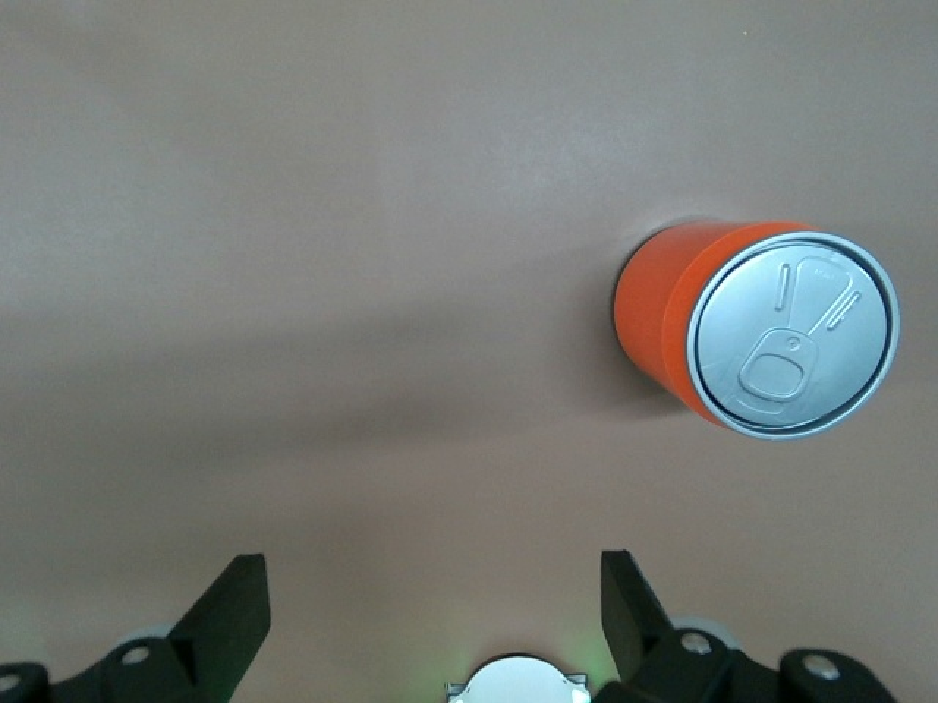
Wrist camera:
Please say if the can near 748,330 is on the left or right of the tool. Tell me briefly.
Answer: Should be right.
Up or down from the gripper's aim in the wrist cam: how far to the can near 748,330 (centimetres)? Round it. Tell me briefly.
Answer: Target offset 5 cm up.
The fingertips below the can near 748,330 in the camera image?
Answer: Yes.
